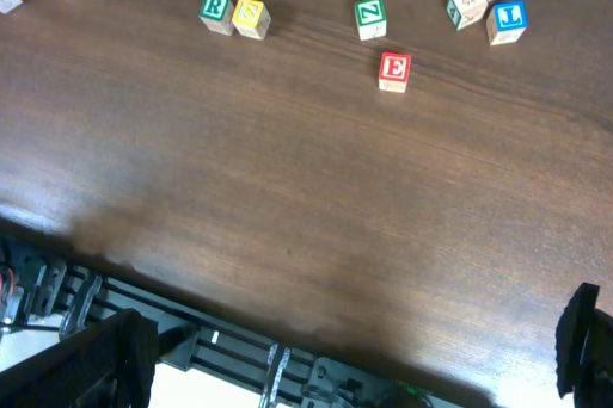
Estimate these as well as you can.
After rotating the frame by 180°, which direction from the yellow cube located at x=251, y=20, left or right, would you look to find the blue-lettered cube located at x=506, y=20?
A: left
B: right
A
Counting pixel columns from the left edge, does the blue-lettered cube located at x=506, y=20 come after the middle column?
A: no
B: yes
B
